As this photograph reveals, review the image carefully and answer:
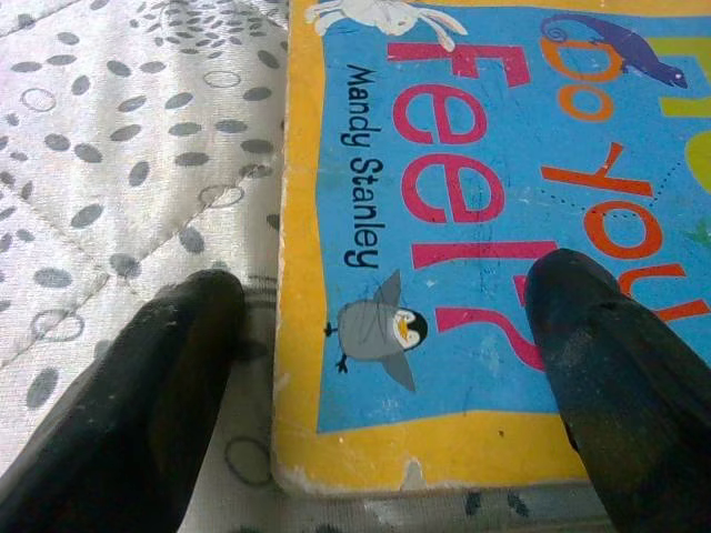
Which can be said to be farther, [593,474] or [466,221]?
[466,221]

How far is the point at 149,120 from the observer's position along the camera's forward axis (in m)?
0.129

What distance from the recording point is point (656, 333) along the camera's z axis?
6.6 cm

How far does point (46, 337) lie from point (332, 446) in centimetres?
6.7

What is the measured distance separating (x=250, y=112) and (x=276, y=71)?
1.8cm

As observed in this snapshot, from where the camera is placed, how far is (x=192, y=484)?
76 mm

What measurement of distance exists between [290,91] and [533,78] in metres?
0.073

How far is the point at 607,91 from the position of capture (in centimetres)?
13.6

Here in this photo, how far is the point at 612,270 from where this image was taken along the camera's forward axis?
109mm

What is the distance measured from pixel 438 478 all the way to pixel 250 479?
3.6 centimetres

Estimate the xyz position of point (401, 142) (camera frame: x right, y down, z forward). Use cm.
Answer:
(1.0, -3.3, 12.0)

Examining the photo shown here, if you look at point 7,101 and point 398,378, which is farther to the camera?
point 7,101

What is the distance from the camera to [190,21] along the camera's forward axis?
0.493ft

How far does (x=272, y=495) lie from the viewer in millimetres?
85

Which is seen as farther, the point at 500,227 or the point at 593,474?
the point at 500,227

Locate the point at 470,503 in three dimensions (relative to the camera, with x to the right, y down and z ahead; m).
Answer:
(0.021, 0.046, 0.087)

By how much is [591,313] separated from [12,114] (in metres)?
0.158

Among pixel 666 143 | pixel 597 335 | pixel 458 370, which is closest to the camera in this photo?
pixel 597 335

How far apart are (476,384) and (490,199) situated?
1.86 inches

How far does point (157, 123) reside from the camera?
0.421 feet

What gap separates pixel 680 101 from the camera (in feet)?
0.444

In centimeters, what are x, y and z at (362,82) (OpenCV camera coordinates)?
(0.0, -5.3, 12.9)

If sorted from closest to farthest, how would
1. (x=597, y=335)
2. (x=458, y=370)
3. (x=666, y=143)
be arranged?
1. (x=597, y=335)
2. (x=458, y=370)
3. (x=666, y=143)
